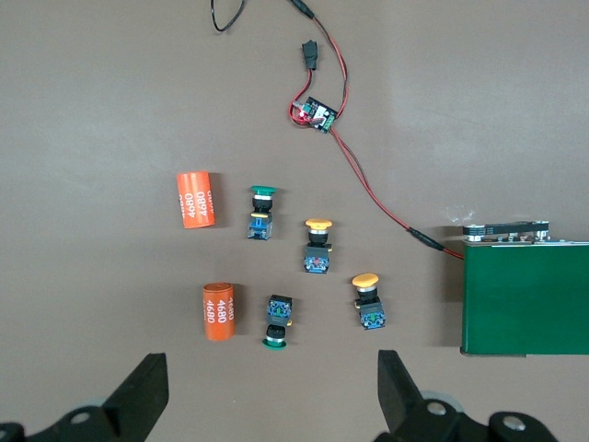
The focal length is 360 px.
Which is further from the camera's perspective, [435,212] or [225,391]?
[225,391]

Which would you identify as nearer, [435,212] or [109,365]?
[435,212]

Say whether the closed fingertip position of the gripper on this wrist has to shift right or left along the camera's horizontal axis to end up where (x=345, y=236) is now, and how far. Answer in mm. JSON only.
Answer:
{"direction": "right", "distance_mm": 84}

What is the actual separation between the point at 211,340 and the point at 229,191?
0.229 meters

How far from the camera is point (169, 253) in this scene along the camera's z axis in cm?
57.5

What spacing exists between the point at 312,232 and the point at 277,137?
0.499ft

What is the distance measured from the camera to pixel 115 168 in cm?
56.3

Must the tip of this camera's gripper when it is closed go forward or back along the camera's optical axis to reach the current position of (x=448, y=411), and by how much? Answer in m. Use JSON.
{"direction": "back", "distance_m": 0.062}

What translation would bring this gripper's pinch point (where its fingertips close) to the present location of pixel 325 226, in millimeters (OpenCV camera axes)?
(51, -60, 356)

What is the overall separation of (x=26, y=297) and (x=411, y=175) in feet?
2.186

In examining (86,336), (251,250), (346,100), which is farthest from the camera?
(86,336)

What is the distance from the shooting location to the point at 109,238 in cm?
57.9

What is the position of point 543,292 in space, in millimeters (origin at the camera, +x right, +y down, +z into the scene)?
(322, 88, 463)

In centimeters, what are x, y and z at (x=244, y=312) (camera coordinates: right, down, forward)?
(-8.6, 14.1, 57.7)

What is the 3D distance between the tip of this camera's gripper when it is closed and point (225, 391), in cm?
49.5

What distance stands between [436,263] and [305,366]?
0.265 metres

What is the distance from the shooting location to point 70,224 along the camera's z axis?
58.1 centimetres

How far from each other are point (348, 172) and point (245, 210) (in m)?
0.168

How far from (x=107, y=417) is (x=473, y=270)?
0.466 meters

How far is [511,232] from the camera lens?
47.4 cm

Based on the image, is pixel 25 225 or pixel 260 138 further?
pixel 25 225

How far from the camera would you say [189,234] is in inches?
22.38

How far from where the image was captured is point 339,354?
57.1cm

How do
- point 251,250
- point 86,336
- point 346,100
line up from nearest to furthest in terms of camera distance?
point 346,100, point 251,250, point 86,336

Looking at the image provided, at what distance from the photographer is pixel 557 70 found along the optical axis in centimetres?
49.1

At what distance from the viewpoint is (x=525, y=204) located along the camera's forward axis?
0.517 metres

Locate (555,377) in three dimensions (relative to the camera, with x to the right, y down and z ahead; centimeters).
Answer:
(39.7, 23.4, 54.4)
